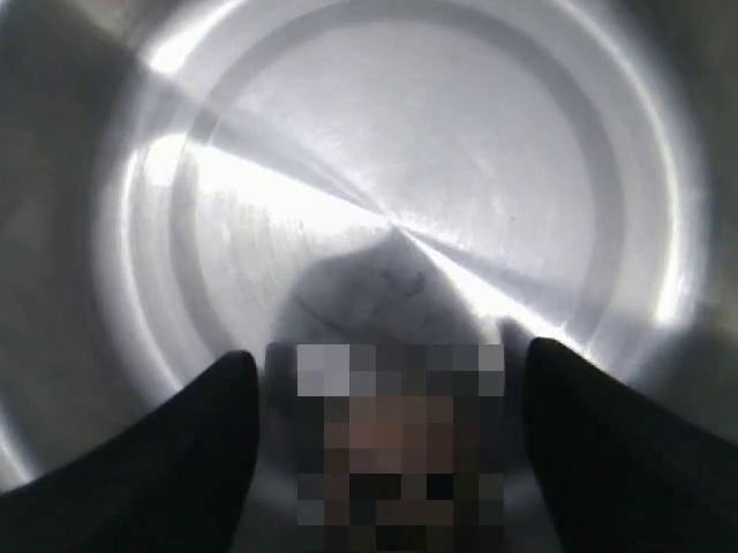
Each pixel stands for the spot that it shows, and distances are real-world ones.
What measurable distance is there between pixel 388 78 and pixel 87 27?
7.1cm

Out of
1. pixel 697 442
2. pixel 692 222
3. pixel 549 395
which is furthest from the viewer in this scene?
pixel 692 222

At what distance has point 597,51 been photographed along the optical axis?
141mm

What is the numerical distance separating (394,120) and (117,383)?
0.095m

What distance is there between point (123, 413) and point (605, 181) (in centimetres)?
13.0

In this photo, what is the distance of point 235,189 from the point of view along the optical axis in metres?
0.149

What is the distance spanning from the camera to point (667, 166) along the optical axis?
13.8 cm

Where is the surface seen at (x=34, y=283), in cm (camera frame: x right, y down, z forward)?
(-7.4, 0.7, 12.7)

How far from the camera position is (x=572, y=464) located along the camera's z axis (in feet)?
0.313

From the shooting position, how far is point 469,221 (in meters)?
0.146

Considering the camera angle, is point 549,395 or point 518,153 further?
point 518,153

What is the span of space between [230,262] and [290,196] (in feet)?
0.077

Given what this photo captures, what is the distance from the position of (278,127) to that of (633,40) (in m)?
0.089

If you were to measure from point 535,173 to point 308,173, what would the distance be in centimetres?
5.8

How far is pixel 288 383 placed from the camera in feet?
0.478

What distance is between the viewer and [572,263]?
14.3cm

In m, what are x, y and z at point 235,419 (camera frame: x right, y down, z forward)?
(-0.024, 0.030, 0.103)

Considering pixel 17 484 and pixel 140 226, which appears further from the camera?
pixel 140 226

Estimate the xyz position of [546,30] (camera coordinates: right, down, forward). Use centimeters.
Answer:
(4.5, -5.6, 14.4)

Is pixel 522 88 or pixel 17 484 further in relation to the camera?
pixel 522 88

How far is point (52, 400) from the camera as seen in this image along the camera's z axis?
121mm

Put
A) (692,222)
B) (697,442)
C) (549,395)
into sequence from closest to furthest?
1. (697,442)
2. (549,395)
3. (692,222)

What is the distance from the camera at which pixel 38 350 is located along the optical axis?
0.123 meters
